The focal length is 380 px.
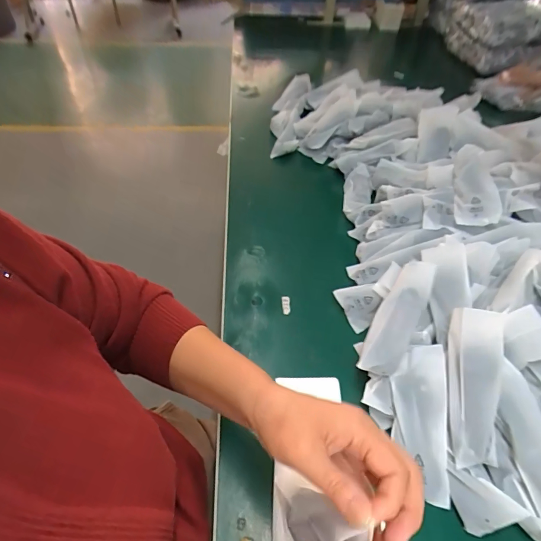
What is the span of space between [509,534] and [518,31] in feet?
4.381

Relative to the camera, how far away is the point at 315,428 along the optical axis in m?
0.258

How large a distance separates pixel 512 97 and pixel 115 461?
110.7 cm

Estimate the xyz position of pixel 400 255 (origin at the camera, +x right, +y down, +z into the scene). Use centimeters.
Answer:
(17.9, -2.0, 51.8)

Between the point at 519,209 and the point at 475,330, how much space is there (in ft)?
0.811

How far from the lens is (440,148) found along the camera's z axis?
0.660 metres

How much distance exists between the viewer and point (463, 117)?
660 mm

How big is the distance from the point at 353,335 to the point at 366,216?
217 millimetres

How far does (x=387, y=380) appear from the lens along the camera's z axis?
41.5cm

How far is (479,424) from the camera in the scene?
365 millimetres

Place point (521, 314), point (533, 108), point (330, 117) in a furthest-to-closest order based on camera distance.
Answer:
point (533, 108) > point (330, 117) > point (521, 314)

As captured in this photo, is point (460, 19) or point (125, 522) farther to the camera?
point (460, 19)

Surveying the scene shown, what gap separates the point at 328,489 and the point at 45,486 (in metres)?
0.165

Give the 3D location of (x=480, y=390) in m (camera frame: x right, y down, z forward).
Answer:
(0.208, 0.119, 0.372)

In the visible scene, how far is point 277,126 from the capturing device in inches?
32.68

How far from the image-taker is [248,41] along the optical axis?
1619 millimetres

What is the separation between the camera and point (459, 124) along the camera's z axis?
0.662m

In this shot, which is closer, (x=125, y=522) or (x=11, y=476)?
(x=11, y=476)

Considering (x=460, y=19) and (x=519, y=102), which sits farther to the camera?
(x=460, y=19)

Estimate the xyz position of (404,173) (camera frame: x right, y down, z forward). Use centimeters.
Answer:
(23.6, -17.1, 66.1)

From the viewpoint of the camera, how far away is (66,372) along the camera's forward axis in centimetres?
23.9

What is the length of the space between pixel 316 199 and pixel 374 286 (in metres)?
0.384

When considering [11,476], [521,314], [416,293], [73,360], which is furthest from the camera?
[416,293]
